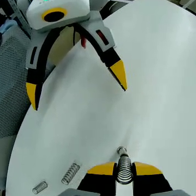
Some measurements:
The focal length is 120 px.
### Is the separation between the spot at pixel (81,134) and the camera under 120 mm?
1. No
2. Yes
1. No

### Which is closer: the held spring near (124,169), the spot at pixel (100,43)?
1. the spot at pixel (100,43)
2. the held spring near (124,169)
2. the held spring near (124,169)

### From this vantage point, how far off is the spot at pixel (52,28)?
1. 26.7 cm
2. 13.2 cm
2. 13.2 cm

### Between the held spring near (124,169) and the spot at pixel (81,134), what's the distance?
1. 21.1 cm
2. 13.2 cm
2. 13.2 cm

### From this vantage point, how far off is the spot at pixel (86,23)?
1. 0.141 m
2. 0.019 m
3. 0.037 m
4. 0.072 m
1. 0.141 m

